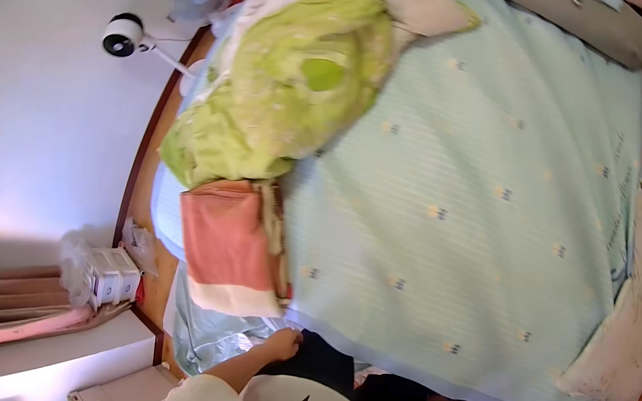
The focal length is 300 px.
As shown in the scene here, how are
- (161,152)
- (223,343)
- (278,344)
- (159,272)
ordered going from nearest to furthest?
(278,344)
(161,152)
(223,343)
(159,272)

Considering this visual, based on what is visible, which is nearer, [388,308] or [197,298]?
[388,308]

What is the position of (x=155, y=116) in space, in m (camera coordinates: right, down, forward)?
(-1.278, -0.633, 1.940)

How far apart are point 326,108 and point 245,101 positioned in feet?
0.704

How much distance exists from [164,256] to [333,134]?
1504 millimetres

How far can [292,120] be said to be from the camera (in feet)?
2.306

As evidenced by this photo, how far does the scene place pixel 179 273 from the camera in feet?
5.452

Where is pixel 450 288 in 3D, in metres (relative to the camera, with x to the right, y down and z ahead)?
(0.331, 0.230, 0.692)

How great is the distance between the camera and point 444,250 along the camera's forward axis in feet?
2.353

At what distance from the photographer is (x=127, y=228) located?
1.871 m

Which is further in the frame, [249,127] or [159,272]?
[159,272]

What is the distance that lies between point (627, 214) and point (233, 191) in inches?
46.18

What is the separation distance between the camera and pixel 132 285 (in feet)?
5.845

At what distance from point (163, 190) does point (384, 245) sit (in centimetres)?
91.5

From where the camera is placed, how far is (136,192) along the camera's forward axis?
202.9 centimetres

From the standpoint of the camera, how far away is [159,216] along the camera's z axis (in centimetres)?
113.4

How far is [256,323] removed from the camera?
136.7cm

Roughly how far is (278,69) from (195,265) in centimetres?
62.7

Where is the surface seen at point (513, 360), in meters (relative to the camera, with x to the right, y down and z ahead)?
(0.517, 0.449, 0.603)

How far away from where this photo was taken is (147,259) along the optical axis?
1.758 metres

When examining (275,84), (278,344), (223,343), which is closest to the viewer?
(278,344)

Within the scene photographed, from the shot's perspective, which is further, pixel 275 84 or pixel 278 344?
pixel 275 84

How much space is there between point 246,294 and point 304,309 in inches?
6.99
